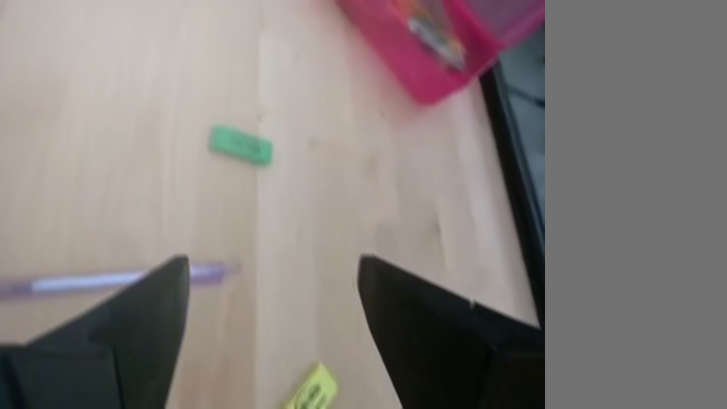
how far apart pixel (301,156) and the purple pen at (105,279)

177 mm

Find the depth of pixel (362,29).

397 mm

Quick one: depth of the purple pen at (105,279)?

199 mm

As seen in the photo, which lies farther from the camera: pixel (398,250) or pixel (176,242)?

pixel (398,250)

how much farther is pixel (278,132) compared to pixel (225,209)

46 mm

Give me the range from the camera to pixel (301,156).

303 mm

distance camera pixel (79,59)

239 mm

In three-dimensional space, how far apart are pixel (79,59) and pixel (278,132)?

155 mm

